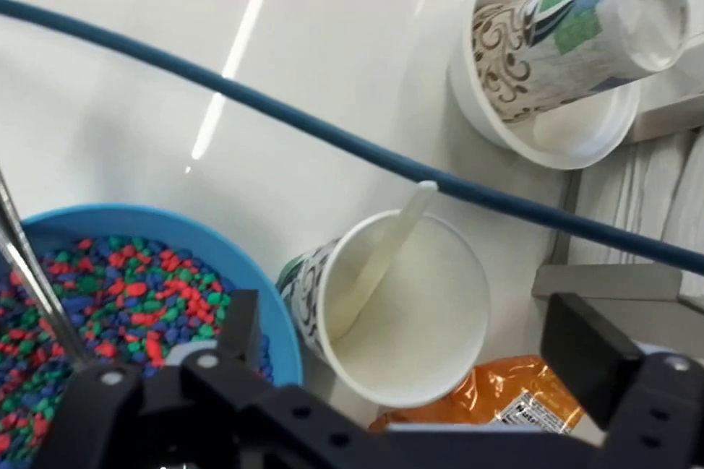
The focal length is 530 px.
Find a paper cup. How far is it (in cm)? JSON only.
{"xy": [402, 358], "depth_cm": 25.9}
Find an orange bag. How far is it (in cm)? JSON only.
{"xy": [511, 392], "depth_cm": 33.7}
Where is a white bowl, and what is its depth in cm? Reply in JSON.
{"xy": [575, 132], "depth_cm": 38.6}
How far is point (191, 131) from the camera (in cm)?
31.6
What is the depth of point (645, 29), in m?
0.30
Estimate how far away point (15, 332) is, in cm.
25.0
